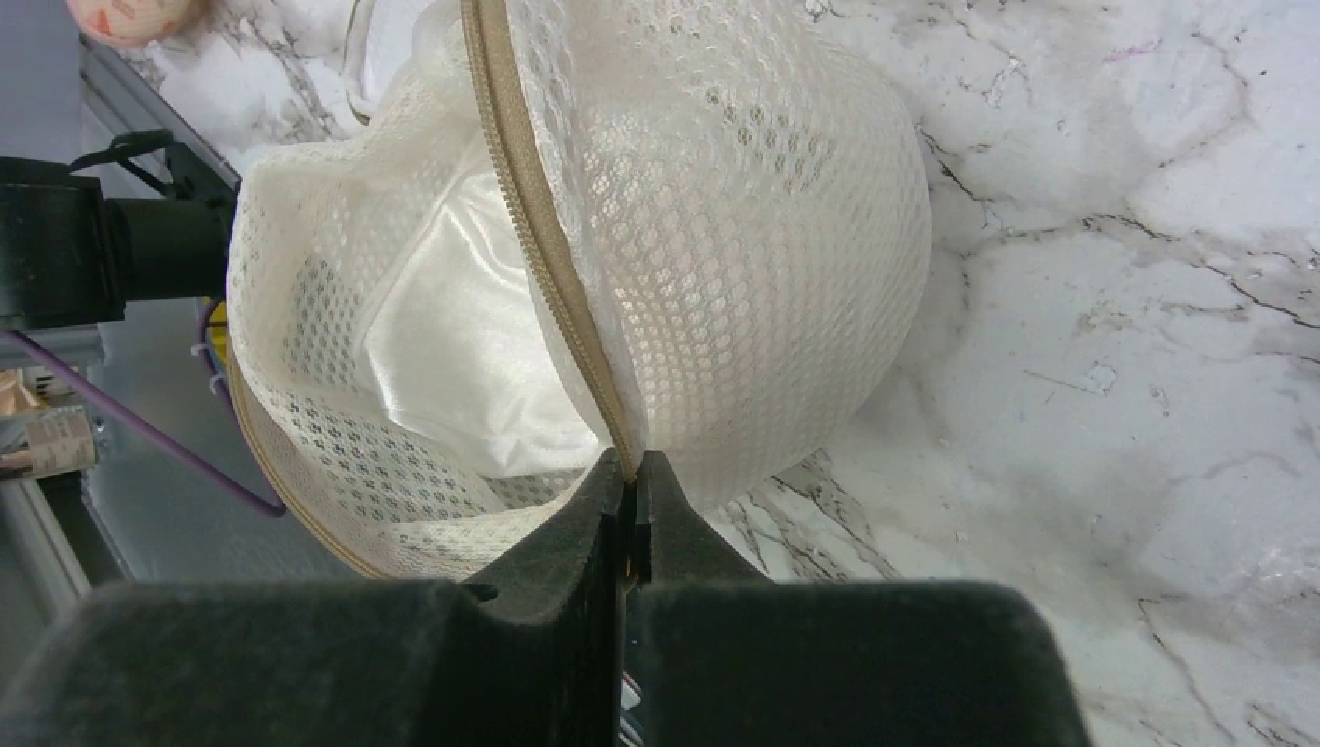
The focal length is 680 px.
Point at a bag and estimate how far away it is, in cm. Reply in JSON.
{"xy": [598, 260], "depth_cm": 10.8}
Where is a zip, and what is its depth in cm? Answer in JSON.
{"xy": [506, 120], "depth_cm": 9.9}
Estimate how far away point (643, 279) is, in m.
0.115
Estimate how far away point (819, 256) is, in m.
0.135
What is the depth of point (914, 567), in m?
0.208
